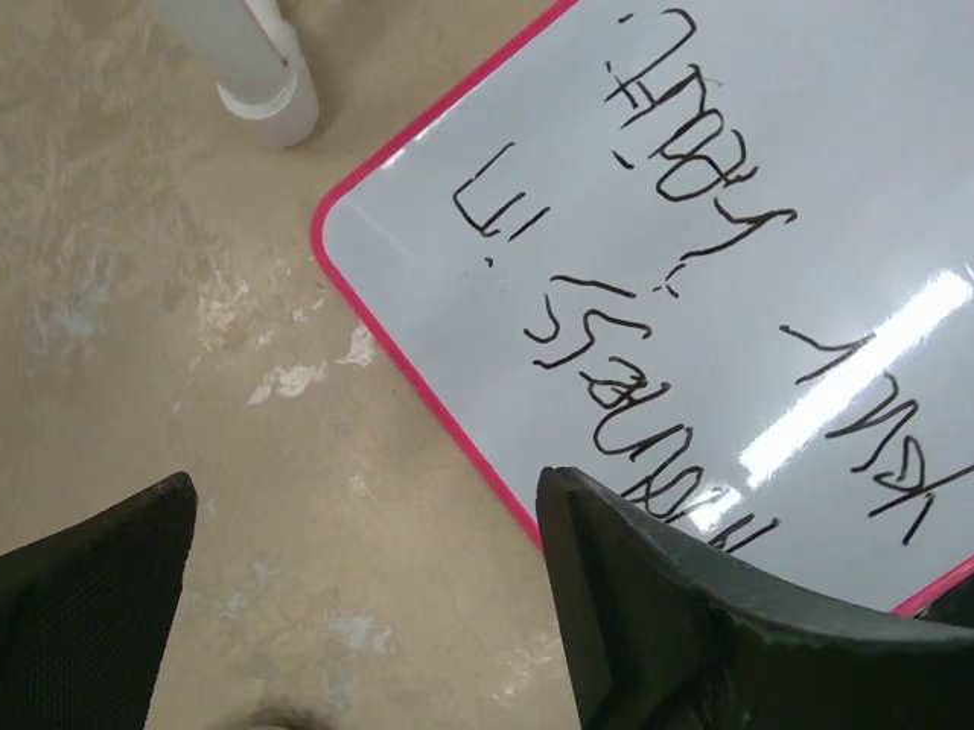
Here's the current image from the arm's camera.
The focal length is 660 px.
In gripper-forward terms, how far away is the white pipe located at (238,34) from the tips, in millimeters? 146
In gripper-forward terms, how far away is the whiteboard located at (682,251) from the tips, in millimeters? 146
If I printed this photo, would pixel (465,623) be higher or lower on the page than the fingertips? lower
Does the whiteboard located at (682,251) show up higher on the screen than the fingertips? yes
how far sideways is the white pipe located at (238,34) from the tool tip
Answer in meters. 0.049 left
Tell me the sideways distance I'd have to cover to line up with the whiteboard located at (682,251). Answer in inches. 4.9 right
